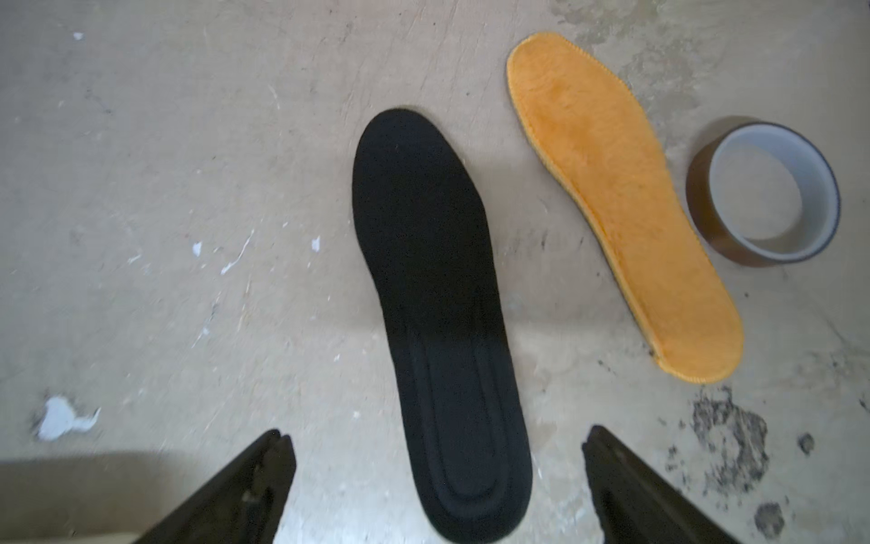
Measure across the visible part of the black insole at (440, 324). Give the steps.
Real span ≈ 6.7 cm
Endpoints: (388, 337), (500, 311)
Apparent span = √((500 − 388)² + (337 − 311)²) = 115 px
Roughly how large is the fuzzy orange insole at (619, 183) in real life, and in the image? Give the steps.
Real span ≈ 23.9 cm
Endpoints: (534, 35), (729, 373)
Apparent span = √((729 − 534)² + (373 − 35)²) = 390 px
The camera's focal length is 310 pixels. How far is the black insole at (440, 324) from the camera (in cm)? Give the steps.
Depth = focal length × real span ÷ apparent span = 310 × 6.7 ÷ 115 = 18.1 cm
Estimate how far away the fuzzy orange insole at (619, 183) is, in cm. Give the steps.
Depth = focal length × real span ÷ apparent span = 310 × 23.9 ÷ 390 = 19.0 cm
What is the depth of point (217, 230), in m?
0.188
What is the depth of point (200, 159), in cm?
19.4
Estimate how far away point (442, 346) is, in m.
0.176
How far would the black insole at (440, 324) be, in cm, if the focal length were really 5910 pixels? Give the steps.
Depth = focal length × real span ÷ apparent span = 5910 × 6.7 ÷ 115 = 344.3 cm
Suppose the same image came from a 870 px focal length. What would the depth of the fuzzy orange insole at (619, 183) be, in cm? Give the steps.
Depth = focal length × real span ÷ apparent span = 870 × 23.9 ÷ 390 = 53.3 cm
